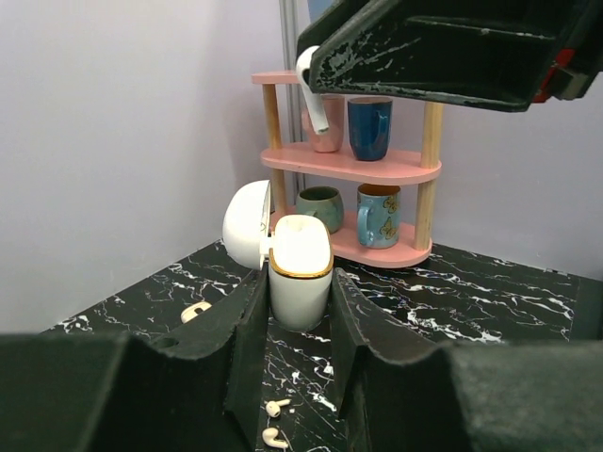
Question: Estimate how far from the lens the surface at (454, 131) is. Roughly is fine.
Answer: roughly 29in

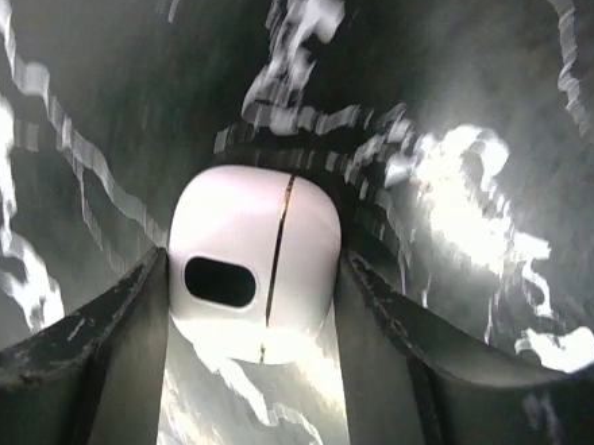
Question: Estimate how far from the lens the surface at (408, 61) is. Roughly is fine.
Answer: roughly 5in

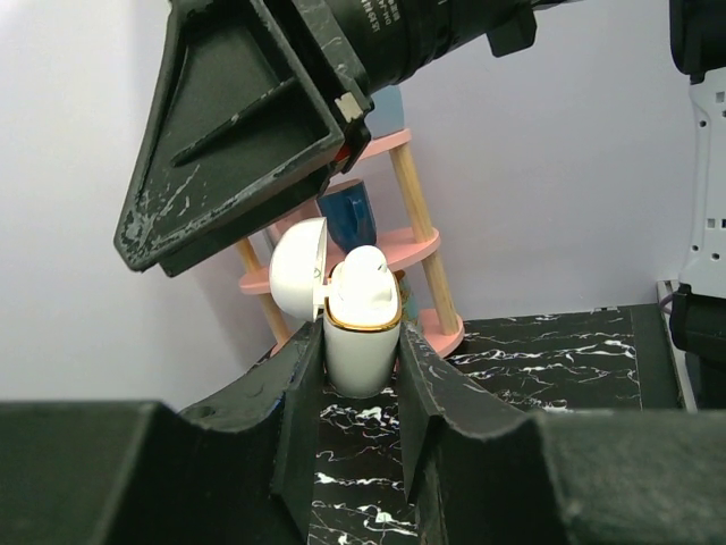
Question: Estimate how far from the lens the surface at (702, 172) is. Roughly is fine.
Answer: roughly 15in

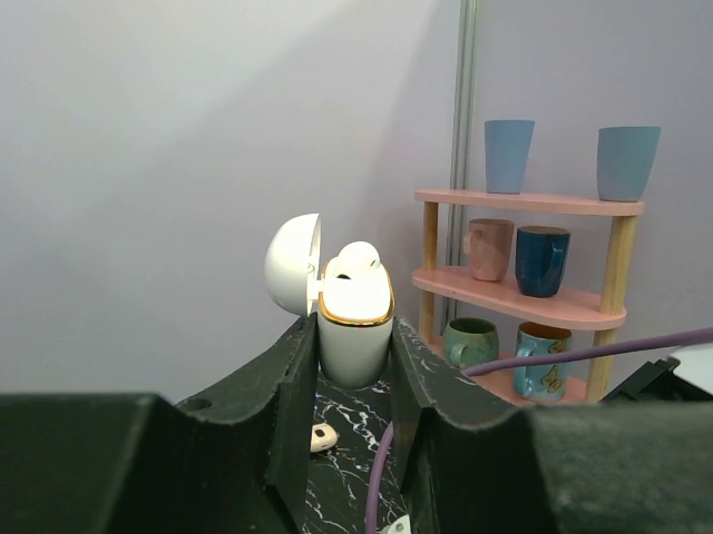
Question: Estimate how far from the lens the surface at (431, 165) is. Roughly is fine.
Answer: roughly 38in

